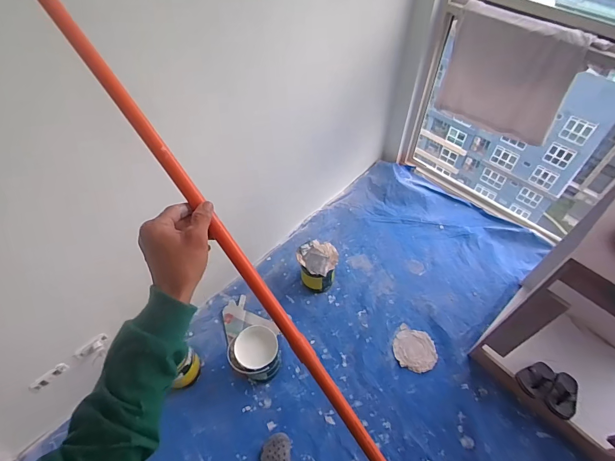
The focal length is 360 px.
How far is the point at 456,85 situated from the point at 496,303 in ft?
3.430

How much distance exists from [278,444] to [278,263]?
781mm

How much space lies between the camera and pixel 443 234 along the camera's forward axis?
1913mm

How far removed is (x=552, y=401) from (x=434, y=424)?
44.3cm

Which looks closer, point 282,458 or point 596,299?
point 596,299

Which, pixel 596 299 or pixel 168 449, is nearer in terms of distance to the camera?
pixel 596 299

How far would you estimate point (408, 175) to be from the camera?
213.5cm

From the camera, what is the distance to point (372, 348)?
5.188 feet

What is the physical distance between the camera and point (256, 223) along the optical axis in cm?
202.6

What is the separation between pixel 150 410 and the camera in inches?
14.94

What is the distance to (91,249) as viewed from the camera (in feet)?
4.351

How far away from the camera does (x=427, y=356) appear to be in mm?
1544

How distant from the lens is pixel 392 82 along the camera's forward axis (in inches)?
71.98

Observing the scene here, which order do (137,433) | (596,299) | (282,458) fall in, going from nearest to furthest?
(137,433)
(596,299)
(282,458)

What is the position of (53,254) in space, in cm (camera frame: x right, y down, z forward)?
(-89.0, 8.3, 125.1)

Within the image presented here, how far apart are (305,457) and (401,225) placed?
47.62 inches

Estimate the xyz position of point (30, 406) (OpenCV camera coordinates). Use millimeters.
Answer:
(-934, 593, 1202)

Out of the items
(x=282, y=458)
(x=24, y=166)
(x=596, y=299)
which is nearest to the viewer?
(x=596, y=299)

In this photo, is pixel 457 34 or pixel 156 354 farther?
pixel 457 34

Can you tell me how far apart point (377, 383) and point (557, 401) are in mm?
673

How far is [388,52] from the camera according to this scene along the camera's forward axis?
65.94 inches

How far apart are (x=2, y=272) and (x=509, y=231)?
216.5 centimetres

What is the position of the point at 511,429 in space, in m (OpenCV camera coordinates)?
(0.798, 0.777, 1.391)
